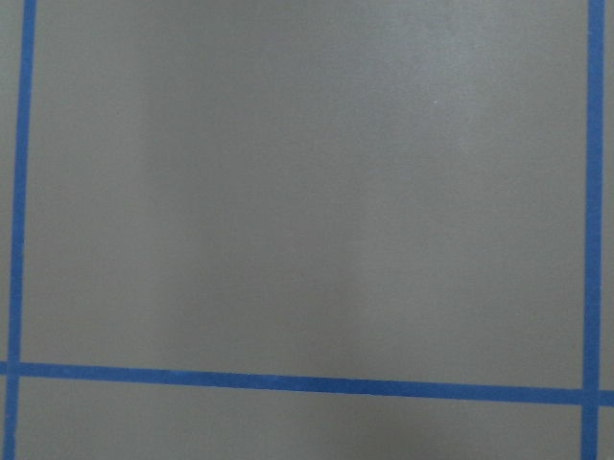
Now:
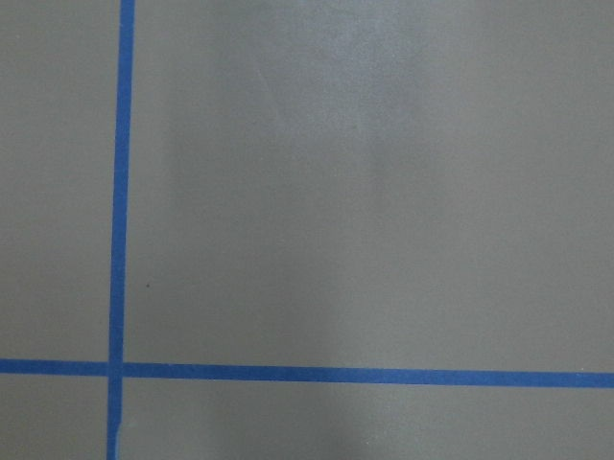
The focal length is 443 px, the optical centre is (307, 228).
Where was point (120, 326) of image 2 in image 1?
[593, 350]
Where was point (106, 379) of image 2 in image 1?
[579, 406]
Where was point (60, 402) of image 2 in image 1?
[526, 432]
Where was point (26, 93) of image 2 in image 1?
[483, 104]
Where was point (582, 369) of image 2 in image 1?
out of view
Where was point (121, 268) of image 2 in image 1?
[593, 288]
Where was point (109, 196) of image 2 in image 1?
[579, 211]
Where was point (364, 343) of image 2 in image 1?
out of view
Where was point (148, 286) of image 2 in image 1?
out of view
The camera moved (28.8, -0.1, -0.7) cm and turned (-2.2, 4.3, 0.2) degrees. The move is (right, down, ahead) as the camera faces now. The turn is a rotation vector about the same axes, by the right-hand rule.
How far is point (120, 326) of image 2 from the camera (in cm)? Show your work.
Same point in image 1: (593, 350)
Lens distortion: small
Without the rotation = (593, 350) rotated by (2.2, -4.3, -0.2) degrees = (546, 326)
Parallax in x = 546 - 120 = 426 px
Pixels from centre = 546 - 307 = 239 px
Depth = (focal length * move right - pixels from centre * move ahead) / parallax = (443 * 28.8 - 239 * (-0.7)) / 426 = (12758.4 - (-167.3)) / 426 = 12925.7 / 426 = 30.3 cm
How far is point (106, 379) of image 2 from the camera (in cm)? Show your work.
Same point in image 1: (579, 406)
Lens distortion: small
Without the rotation = (579, 406) rotated by (2.2, -4.3, -0.2) degrees = (532, 379)
Parallax in x = 532 - 106 = 426 px
Pixels from centre = 532 - 307 = 225 px
Depth = (focal length * move right - pixels from centre * move ahead) / parallax = (443 * 28.8 - 225 * (-0.7)) / 426 = (12758.4 - (-157.5)) / 426 = 12915.9 / 426 = 30.3 cm
